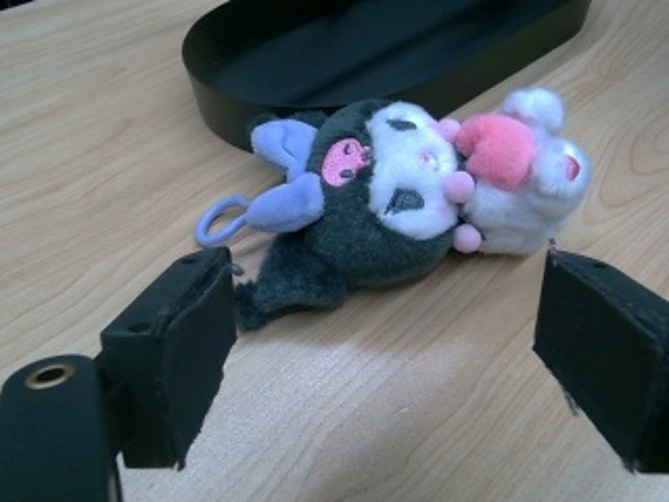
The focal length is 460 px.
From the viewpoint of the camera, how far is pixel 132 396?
7.1 cm

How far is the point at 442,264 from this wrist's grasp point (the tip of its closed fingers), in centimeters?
7.4

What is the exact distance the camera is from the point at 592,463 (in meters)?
0.130

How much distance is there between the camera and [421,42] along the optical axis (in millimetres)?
293

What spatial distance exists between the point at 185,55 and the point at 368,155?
0.146 meters

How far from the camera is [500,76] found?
25.9 centimetres

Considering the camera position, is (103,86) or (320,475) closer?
(320,475)

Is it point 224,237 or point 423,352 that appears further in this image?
point 224,237

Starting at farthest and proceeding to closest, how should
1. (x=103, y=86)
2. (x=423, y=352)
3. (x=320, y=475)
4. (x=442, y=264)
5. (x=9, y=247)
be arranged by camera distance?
(x=103, y=86)
(x=9, y=247)
(x=442, y=264)
(x=423, y=352)
(x=320, y=475)

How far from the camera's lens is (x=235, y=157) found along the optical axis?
23.3 centimetres

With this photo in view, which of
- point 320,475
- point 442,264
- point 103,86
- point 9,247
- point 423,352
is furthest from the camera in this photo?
point 103,86

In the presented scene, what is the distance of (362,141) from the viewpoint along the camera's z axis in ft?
0.513

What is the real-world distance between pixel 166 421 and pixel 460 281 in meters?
0.128

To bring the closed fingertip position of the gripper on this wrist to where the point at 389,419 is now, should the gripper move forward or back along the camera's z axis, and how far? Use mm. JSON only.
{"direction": "forward", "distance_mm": 29}

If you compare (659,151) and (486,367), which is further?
(659,151)

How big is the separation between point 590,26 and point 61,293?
0.350 meters

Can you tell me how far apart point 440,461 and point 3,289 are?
7.14 inches

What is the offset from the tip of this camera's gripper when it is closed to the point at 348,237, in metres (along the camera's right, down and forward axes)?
(-0.007, -0.012, 0.035)

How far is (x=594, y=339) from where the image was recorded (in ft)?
0.257

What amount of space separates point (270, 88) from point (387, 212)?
157mm

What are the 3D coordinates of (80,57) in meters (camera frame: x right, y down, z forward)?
(-0.177, -0.135, 0.319)

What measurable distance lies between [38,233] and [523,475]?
217mm

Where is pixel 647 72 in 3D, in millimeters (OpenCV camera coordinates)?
(184, -105, 261)

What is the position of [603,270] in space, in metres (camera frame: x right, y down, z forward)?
(0.050, 0.004, 0.084)

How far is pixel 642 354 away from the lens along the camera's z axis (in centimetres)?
6.7

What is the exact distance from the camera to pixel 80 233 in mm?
206

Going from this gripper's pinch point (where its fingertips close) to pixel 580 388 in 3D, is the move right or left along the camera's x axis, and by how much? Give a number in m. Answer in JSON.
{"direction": "right", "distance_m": 0.034}
